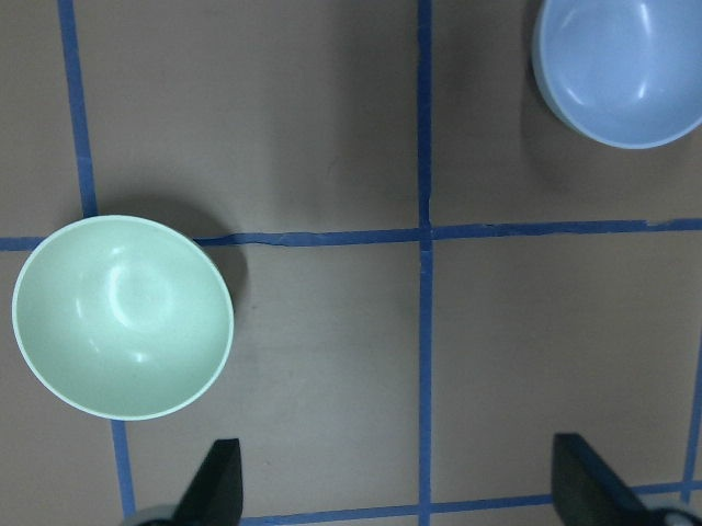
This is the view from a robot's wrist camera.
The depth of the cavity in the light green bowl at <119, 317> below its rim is 4.6 cm.
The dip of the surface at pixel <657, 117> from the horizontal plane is 60 deg.
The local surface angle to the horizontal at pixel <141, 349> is 24 deg.
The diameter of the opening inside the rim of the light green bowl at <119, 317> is 12.8 cm.
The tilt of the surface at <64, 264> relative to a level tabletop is 61 deg.
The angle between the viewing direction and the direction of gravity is 13 deg.
